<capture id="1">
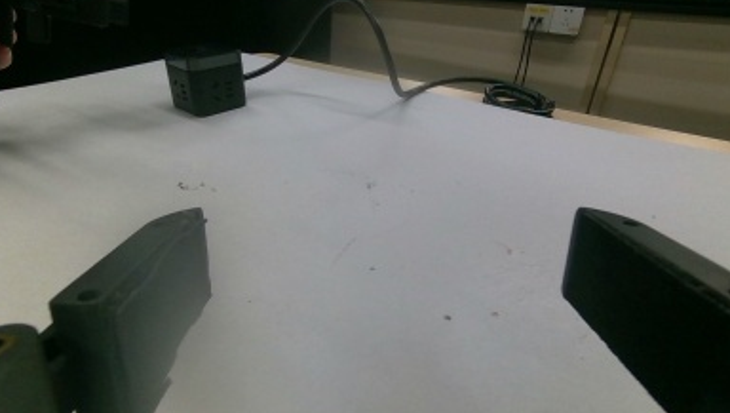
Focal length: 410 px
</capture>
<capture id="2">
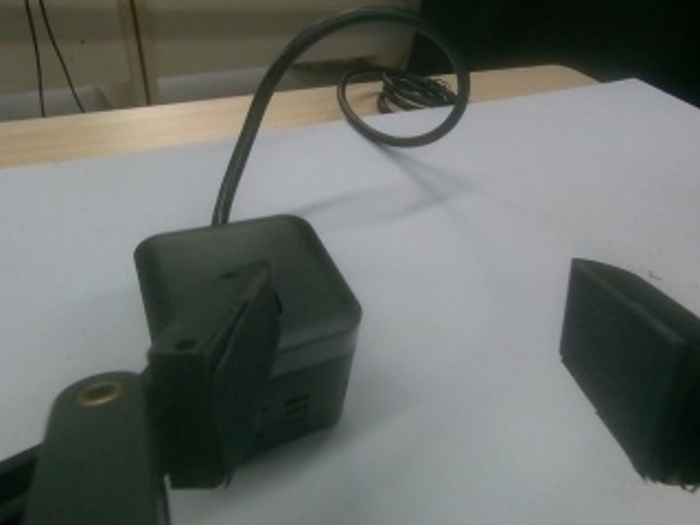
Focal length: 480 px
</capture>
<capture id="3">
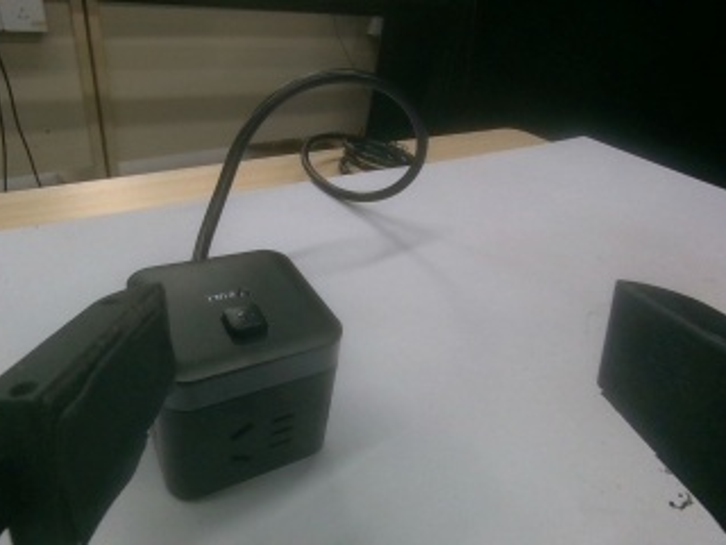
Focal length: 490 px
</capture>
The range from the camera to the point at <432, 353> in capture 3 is 0.243 m.
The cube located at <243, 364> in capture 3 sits 0.141 m from the camera.
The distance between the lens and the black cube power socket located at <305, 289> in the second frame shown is 0.149 m.
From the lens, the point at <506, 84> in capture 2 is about 0.516 m away.
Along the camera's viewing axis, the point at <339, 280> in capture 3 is 0.282 m out.
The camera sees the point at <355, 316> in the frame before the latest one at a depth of 0.145 m.
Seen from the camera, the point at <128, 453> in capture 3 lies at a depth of 0.072 m.
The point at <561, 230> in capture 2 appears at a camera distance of 0.292 m.
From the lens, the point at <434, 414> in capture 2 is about 0.186 m away.
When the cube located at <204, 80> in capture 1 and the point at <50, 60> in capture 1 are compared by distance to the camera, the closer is the cube located at <204, 80> in capture 1.
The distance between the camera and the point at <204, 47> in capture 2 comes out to 1.344 m.
